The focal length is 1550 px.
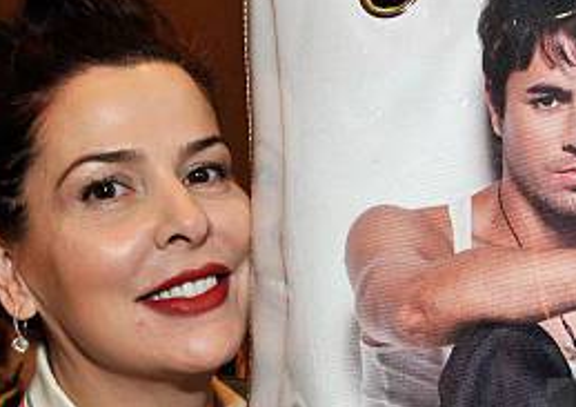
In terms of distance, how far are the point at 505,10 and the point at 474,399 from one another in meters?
0.24

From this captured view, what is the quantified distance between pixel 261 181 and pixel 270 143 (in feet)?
0.09

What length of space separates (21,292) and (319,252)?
0.40 metres

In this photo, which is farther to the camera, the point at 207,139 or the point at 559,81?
the point at 207,139

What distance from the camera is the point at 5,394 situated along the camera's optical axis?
2.15 meters

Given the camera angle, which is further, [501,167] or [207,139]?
[207,139]

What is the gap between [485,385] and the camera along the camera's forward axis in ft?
3.07

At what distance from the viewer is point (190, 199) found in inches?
46.6

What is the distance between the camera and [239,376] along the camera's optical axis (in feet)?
5.34

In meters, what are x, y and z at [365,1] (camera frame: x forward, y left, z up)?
(0.98, -0.05, 0.13)

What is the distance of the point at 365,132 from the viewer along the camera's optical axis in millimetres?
982

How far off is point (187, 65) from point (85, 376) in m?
0.28

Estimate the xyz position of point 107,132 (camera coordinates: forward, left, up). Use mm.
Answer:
(1211, 137, 54)

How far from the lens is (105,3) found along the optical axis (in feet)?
4.36

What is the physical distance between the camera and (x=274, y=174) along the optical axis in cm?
106

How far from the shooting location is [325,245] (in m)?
1.00

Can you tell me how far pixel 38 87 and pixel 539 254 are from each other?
1.64 feet

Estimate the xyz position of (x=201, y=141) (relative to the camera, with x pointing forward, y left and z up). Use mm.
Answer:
(1214, 67, 48)

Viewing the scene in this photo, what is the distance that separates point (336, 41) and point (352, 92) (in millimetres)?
35

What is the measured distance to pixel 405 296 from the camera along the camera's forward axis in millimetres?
962

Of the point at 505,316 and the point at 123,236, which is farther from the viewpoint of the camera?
the point at 123,236
